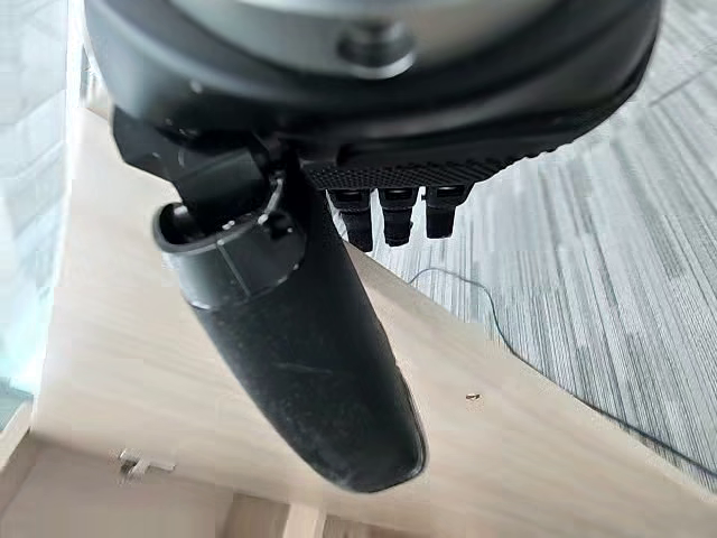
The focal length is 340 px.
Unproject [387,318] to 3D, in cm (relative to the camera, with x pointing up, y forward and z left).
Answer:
(-1.4, 12.0, -1.0)

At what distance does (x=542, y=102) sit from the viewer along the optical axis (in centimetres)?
5.1

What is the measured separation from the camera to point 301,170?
0.202ft

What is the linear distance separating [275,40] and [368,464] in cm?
9.0

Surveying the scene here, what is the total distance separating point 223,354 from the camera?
7.1cm

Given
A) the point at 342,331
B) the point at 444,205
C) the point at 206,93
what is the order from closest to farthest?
the point at 206,93, the point at 342,331, the point at 444,205

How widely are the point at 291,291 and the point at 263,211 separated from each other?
0.01m

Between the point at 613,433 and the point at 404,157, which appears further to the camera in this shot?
the point at 613,433

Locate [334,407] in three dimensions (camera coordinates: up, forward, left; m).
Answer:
(-0.029, 0.077, 0.005)

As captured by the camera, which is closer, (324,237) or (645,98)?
(324,237)

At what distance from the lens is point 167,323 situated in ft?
0.44

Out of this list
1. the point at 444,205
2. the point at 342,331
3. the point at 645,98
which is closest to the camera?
the point at 342,331

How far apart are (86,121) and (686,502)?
0.32m

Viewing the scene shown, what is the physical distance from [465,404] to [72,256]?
0.531ft

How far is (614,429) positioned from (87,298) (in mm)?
228

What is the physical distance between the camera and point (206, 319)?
6.5 cm

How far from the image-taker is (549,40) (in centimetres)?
4.4

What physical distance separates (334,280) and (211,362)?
0.12 meters

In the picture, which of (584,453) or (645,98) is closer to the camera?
(584,453)

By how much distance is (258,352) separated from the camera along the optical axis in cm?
6.6

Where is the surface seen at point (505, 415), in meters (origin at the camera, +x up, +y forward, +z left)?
(-0.061, 0.153, -0.067)

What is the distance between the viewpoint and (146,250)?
109mm

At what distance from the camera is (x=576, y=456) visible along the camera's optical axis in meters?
0.17
